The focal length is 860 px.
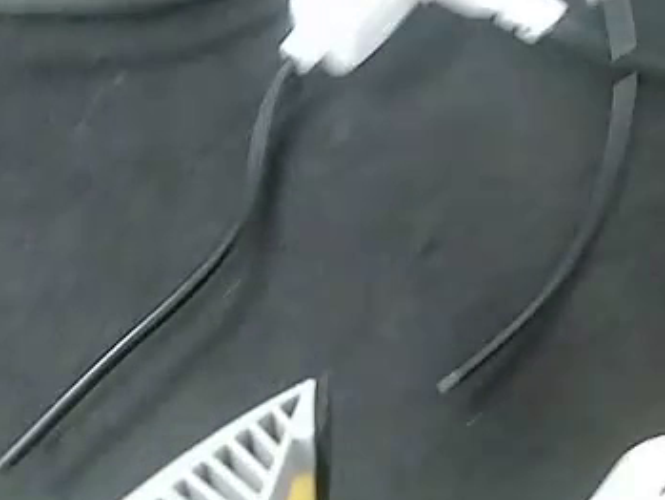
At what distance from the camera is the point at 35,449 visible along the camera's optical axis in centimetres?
21.5

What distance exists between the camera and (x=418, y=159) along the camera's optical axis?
239 millimetres

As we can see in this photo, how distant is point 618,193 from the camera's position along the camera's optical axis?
233 millimetres

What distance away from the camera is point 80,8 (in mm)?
261

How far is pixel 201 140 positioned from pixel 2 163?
5.4 centimetres

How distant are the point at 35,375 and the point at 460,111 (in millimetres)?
133

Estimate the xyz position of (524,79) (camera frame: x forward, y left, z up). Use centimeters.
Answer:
(24.7, -5.5, 4.9)

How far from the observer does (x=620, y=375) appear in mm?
216

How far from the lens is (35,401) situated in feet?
0.719

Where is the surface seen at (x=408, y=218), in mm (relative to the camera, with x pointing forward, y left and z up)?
(233, -21, 8)

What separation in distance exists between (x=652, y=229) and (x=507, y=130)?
1.87 inches

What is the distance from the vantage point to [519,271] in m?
0.226

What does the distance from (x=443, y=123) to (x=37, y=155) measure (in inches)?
4.43

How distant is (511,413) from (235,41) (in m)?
0.131

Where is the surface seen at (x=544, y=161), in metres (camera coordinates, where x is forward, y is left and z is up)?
(0.237, -0.058, 0.024)

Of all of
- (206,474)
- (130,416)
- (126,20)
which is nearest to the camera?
(206,474)

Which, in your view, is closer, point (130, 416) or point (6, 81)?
point (130, 416)

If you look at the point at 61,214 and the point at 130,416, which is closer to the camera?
the point at 130,416

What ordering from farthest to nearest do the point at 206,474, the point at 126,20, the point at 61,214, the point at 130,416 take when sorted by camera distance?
the point at 126,20 > the point at 61,214 > the point at 130,416 > the point at 206,474

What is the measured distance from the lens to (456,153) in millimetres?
239

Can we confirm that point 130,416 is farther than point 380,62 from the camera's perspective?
No

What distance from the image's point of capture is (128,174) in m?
0.241

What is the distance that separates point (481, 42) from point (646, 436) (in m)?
0.119
